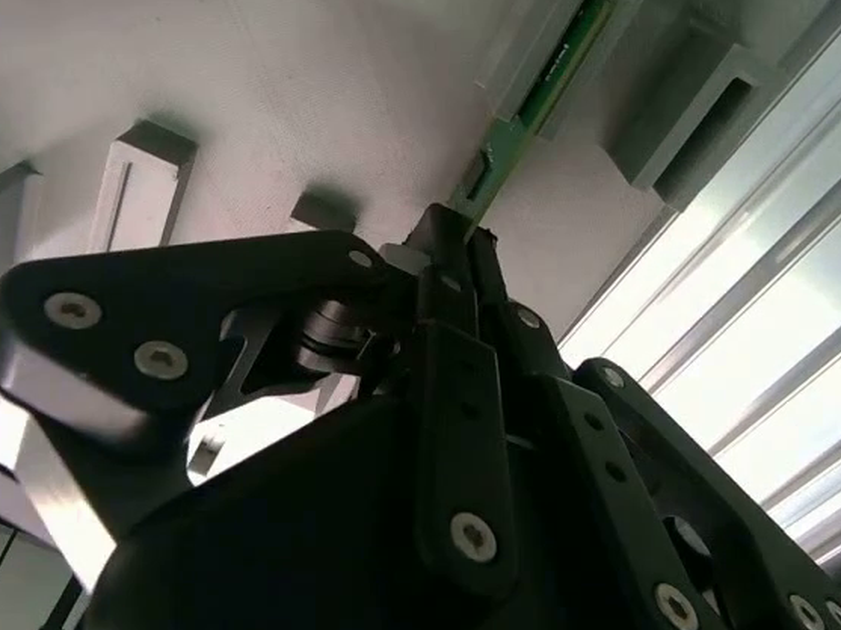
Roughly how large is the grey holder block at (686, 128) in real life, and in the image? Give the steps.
Physical span ~ 3.5 cm
Edges: (647, 189), (740, 46)
Span in pixels = sqrt((740 - 647)**2 + (189 - 46)**2) = 171 px
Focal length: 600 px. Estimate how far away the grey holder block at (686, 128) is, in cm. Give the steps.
Depth = focal length * physical span / span in pixels = 600 * 3.5 / 171 = 12.3 cm
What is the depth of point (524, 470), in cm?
9.0
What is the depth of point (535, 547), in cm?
7.7
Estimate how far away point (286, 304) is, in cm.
10.1
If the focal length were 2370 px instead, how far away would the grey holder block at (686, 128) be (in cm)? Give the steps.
Depth = focal length * physical span / span in pixels = 2370 * 3.5 / 171 = 48.5 cm
